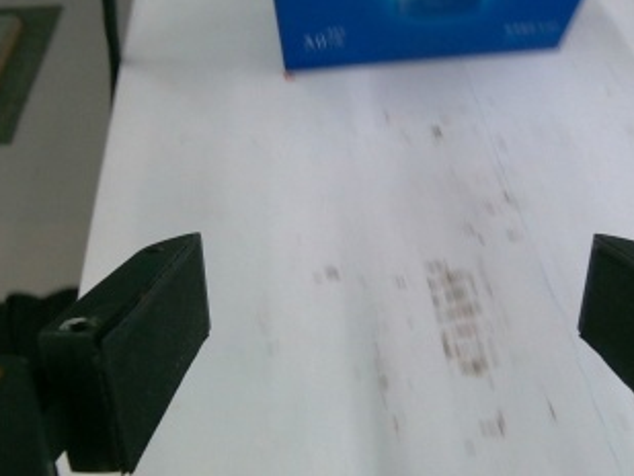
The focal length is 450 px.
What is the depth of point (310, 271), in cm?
28.9
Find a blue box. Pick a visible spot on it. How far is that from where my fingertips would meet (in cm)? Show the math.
Where the fingertips would meet: pixel (387, 255), depth ≈ 11.2 cm
Blue box: pixel (347, 23), depth ≈ 34.4 cm
Forward = object depth − fingertip depth = 34.4 − 11.2 = 23.2 cm
Right of the fingertips ≈ -1.2 cm
Down from the fingertips ≈ -16.6 cm
Distance = √(forward² + right² + down²) = √(23.2² + (-1.2)² + (-16.6)²) = 28.6 cm
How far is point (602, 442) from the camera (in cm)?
23.9
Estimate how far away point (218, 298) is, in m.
0.281
